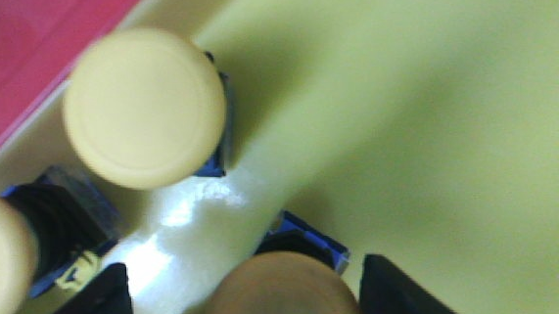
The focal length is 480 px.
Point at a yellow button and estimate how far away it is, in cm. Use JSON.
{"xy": [144, 107], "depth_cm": 11.5}
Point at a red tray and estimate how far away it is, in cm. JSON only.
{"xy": [23, 5], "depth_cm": 19.3}
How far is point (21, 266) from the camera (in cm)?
12.1
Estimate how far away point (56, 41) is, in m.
0.16
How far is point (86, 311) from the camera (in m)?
0.09
